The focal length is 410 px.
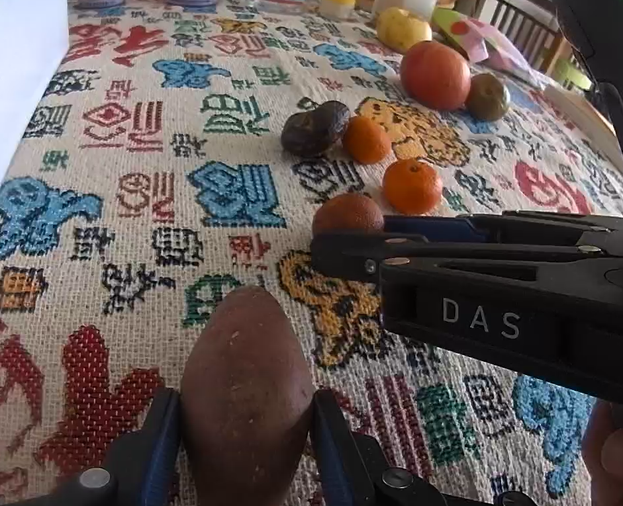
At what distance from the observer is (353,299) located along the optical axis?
0.577 ft

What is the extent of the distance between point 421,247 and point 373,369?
0.061 metres

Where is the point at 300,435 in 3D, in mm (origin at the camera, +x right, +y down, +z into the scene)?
(-2, 48, 101)

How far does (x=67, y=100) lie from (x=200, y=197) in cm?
14.1

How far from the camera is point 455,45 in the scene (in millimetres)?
542

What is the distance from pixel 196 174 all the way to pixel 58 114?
4.51 inches

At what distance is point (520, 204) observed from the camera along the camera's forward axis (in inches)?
11.03

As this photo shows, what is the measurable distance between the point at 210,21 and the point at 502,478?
468mm

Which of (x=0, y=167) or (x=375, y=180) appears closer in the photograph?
(x=0, y=167)

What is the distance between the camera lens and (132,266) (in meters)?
0.157

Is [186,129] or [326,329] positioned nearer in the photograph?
[326,329]

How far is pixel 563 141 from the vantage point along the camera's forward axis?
433 mm

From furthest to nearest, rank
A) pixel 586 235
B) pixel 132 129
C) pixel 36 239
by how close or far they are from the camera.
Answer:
1. pixel 132 129
2. pixel 36 239
3. pixel 586 235

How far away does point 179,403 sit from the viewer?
0.105 metres

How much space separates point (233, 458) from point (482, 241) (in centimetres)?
12.4

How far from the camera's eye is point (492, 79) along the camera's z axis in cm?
34.4

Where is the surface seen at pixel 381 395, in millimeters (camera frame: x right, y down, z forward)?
(28, 54, 148)

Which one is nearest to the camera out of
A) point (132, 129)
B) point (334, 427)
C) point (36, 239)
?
point (334, 427)

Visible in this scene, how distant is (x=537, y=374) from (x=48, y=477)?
0.139 metres

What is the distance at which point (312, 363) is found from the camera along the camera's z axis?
15.0 cm

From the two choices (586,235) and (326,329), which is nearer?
(586,235)

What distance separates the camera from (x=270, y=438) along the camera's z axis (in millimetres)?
94

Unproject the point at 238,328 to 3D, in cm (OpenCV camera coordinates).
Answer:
(-2.1, 2.2, 11.5)
